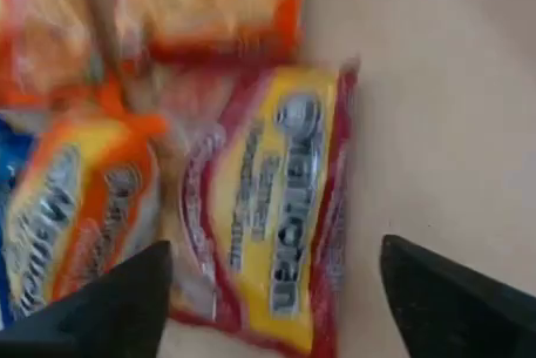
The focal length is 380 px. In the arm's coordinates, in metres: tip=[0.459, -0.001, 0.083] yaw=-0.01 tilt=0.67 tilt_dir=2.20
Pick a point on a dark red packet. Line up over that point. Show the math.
Dark red packet: at (269, 211)
Where the gripper would land: (320, 259)
Error right in the picture ≈ -0.017 m
Error up in the picture ≈ 0.020 m
Picture right, in the arm's axes = (cos(yaw), sin(yaw)) = (cos(-0.01), sin(-0.01)) = (1.000, -0.010)
Picture up, in the arm's axes = (-sin(yaw), cos(yaw)) = (0.010, 1.000)
Move = error right * picture right + error up * picture up = -0.017 * (1.000, -0.010) + 0.020 * (0.010, 1.000) = (-0.017, 0.020) m
New position = tip + move = (0.459, -0.001) + (-0.017, 0.020) = (0.442, 0.019) m
Length of the move = sqrt((-0.017)^2 + 0.020^2) = 0.026 m
Lined up before the move (within 0.02 m)? 0.026 >= 0.02, so no
